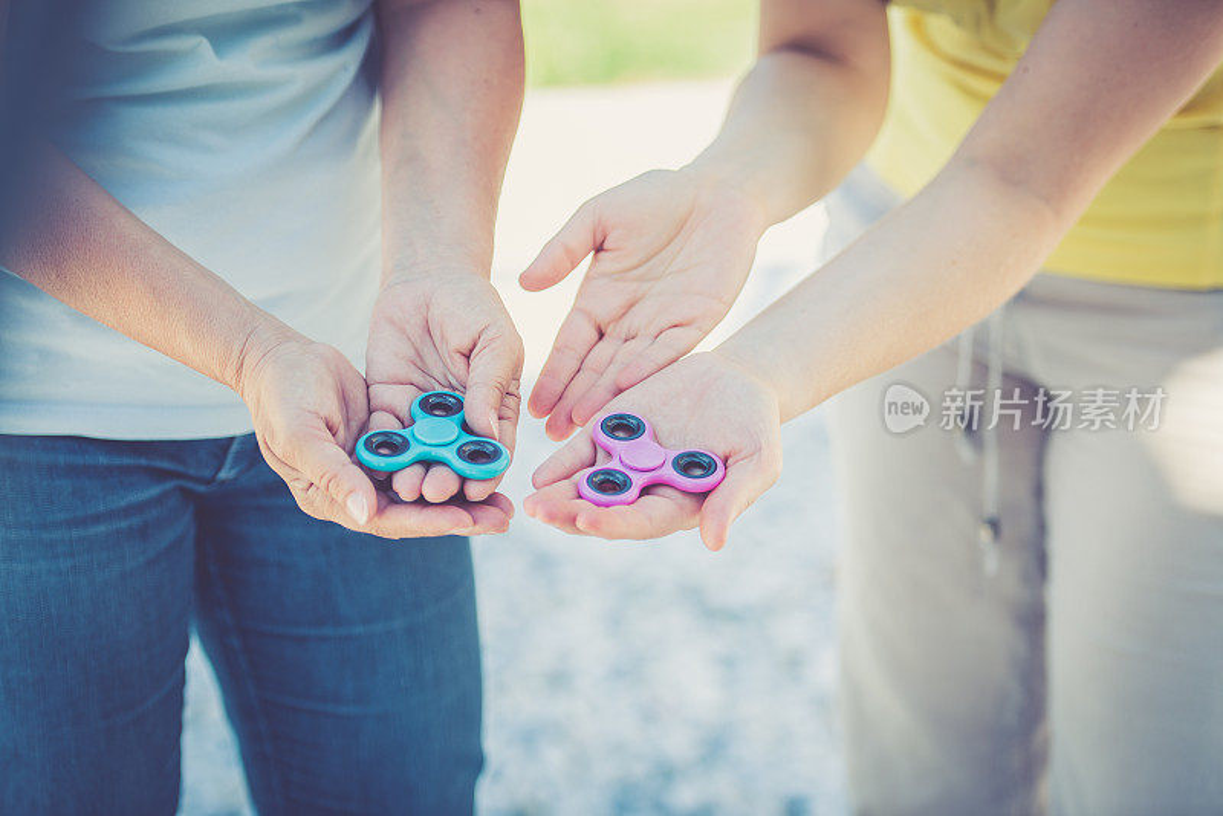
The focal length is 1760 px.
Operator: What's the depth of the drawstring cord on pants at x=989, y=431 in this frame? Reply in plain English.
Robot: From where the picture was taken, the drawstring cord on pants at x=989, y=431 is about 116.5 centimeters away.
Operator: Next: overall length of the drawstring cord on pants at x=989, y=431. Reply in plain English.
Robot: Tip to tip, the drawstring cord on pants at x=989, y=431 measures about 17.0 centimeters.
